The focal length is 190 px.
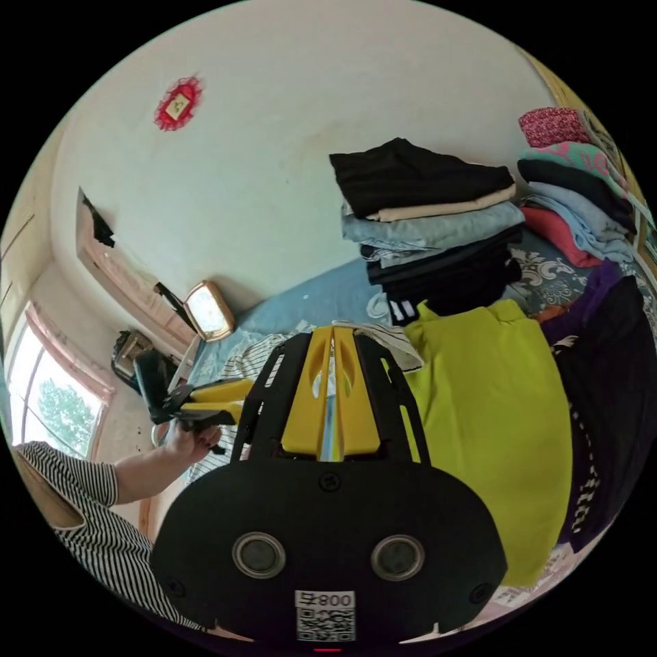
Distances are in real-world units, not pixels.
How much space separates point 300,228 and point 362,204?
598 millimetres

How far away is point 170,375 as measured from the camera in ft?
6.936

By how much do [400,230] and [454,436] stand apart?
1.013 ft

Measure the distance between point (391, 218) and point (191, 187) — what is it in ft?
3.220

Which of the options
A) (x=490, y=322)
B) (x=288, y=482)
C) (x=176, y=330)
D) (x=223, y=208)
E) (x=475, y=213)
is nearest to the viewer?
(x=288, y=482)

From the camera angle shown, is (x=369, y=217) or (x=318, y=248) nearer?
(x=369, y=217)

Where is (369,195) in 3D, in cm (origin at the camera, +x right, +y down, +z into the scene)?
(6.7, -23.9, 27.8)

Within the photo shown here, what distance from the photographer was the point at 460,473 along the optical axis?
13.8cm

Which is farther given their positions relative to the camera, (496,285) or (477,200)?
(496,285)

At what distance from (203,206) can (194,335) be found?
1.511m

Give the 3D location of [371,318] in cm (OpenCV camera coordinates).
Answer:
(12.6, -4.8, 58.6)

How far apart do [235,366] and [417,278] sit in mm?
837

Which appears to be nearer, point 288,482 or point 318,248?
point 288,482

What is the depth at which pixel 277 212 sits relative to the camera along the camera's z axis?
2.402ft

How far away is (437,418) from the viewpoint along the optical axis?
186 mm

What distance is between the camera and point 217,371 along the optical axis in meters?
0.976

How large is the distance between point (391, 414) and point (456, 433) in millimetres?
167

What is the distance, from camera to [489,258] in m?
0.322

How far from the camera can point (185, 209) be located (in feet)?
2.288

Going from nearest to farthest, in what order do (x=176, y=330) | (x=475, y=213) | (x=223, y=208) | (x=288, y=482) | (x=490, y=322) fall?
(x=288, y=482)
(x=490, y=322)
(x=475, y=213)
(x=223, y=208)
(x=176, y=330)

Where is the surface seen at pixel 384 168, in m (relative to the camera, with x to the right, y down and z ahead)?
(0.120, -0.369, 0.324)

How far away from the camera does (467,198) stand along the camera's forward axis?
244mm

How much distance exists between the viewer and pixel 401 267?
37.9 cm
